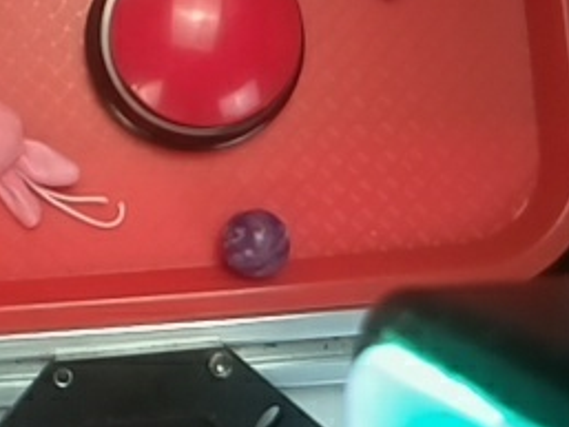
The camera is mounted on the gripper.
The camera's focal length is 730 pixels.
Operator: Estimate, in the real 3D scene, the distance from the surface at (184, 204) to the surface at (67, 69). Report lengths in cm. Leave out the unit.
Robot: 7.4
Operator: Is the surface at (67, 69) out past 20cm from the camera?
Robot: Yes.
Operator: Tell me the distance from the camera to the surface at (439, 63). Report lengths in cm. Leave out the unit.
Robot: 33.1
Operator: How far back from the lens is the surface at (370, 191) in cm? Leave out the unit.
Robot: 32.6
Operator: What is the depth value of the surface at (184, 204) in cm? Leave out the unit.
Robot: 30.5
